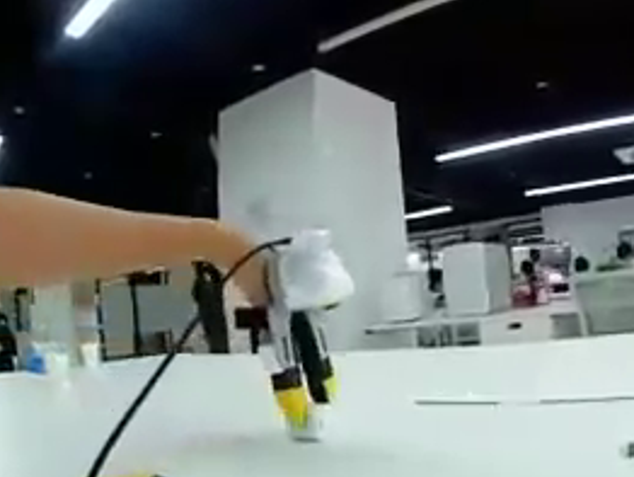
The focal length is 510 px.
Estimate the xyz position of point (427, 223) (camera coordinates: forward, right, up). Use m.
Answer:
(5.707, 1.247, 0.167)

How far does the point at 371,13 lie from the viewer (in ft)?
10.370

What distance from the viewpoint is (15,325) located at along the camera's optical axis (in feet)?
19.392

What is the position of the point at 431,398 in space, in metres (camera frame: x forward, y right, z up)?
(0.690, 0.158, -0.228)

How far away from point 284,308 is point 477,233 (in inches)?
204.82

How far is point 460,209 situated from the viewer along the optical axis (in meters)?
5.673

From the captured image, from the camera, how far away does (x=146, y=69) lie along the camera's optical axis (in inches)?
142.68

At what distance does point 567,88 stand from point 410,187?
211.9 centimetres

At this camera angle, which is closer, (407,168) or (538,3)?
(538,3)

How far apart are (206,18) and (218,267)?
9.989 feet

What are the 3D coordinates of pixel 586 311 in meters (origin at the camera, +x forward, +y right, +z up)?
(2.087, 1.225, -0.333)

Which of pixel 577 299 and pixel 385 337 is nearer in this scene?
pixel 577 299

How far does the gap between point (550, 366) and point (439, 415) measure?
12.66 inches

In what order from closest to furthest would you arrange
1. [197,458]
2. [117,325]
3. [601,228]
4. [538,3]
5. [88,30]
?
[197,458] → [88,30] → [538,3] → [601,228] → [117,325]

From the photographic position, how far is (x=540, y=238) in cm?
552.4

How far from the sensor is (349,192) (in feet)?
12.347

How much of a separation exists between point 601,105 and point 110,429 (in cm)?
501.4

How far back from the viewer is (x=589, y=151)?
4.795 m

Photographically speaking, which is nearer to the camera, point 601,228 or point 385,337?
point 385,337

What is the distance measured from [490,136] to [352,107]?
1.943 m

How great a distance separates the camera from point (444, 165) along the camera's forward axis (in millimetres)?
5361

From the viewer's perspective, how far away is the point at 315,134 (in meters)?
3.590

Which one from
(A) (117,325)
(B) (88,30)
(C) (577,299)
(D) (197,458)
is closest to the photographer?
(D) (197,458)
